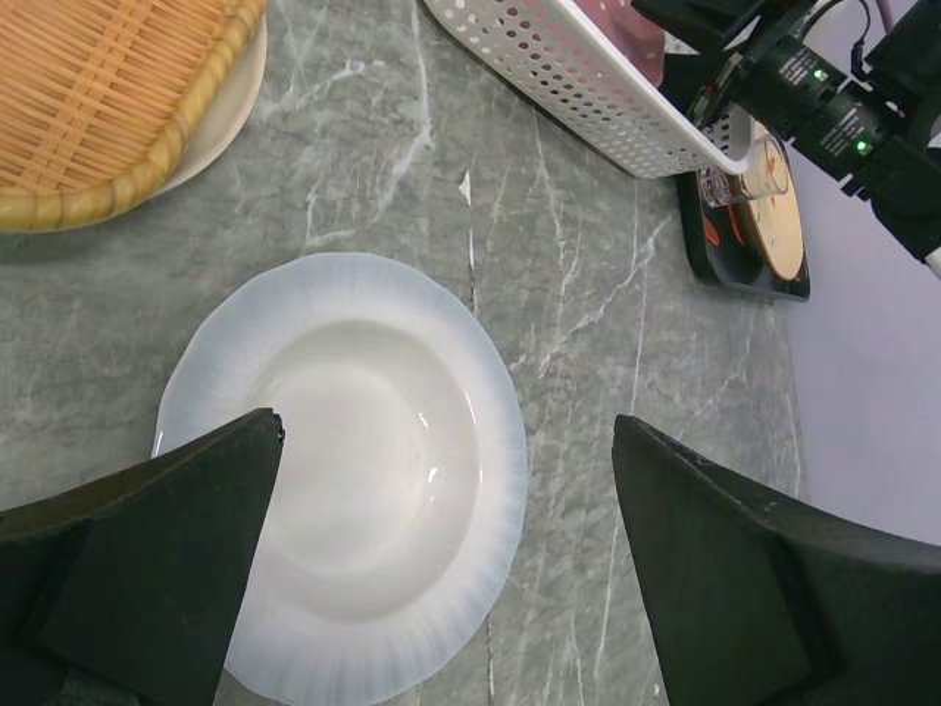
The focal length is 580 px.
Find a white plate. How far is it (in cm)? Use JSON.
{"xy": [353, 368], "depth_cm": 26.8}
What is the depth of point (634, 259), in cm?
49.6
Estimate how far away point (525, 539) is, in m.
0.349
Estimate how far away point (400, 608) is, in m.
0.247
